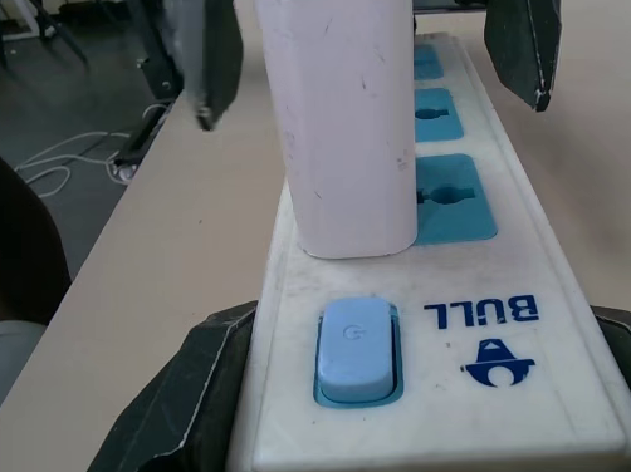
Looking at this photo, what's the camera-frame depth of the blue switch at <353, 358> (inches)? 2.8 inches
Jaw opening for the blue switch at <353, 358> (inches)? 0.4 inches
